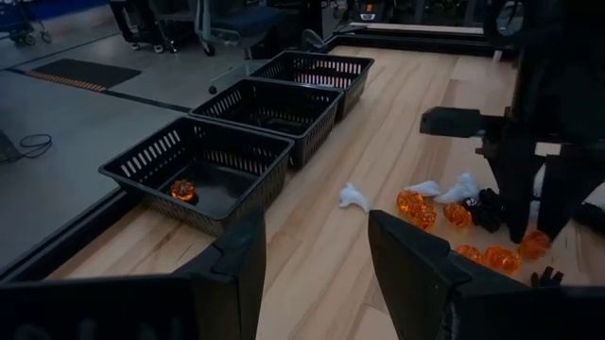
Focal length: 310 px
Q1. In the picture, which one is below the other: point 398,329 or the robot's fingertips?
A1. Point 398,329 appears below the robot's fingertips in the picture.

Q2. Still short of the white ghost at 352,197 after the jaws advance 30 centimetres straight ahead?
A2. no

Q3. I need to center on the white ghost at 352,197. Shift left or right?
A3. For the white ghost at 352,197, it's right.

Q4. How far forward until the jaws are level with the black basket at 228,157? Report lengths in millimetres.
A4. I'd say 235 millimetres.

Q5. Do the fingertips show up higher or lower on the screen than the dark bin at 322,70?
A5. In the picture, the fingertips appear lower than the dark bin at 322,70.

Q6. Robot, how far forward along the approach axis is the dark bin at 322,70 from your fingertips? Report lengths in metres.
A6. Looks like 0.40 metres.

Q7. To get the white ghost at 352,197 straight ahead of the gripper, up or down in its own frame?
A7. You'd move down.

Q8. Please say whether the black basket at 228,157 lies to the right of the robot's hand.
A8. no

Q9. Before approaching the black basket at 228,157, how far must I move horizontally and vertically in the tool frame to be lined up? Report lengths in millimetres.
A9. Move 97 millimetres left and 46 millimetres down.

